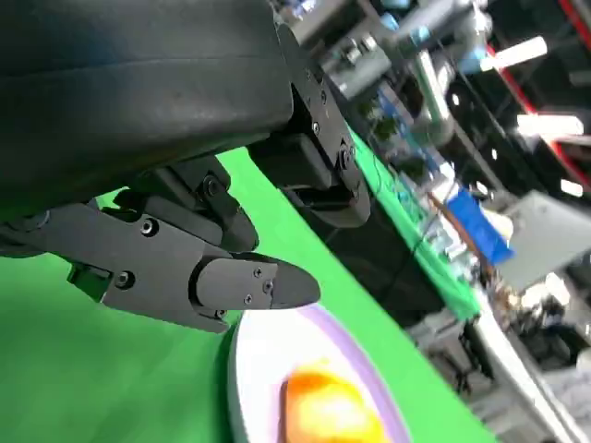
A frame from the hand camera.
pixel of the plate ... 254,369
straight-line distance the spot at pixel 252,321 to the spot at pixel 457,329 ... 94.2 cm
